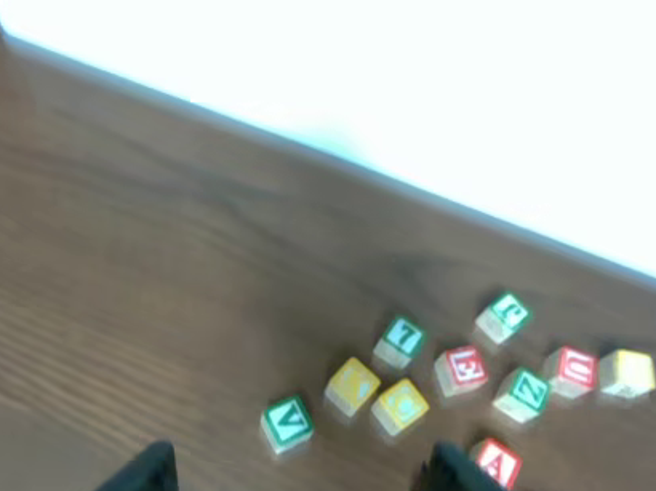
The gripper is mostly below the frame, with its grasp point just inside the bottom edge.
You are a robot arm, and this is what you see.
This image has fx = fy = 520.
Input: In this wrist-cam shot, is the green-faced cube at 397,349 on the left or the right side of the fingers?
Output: Right.
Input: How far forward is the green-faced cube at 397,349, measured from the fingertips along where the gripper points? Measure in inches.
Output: 11 inches.
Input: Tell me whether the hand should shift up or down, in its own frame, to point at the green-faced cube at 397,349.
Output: Down.
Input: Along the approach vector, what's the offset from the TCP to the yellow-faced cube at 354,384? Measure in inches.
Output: 10 inches.
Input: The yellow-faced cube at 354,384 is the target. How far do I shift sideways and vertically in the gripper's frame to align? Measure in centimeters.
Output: Right by 4 centimeters, down by 17 centimeters.
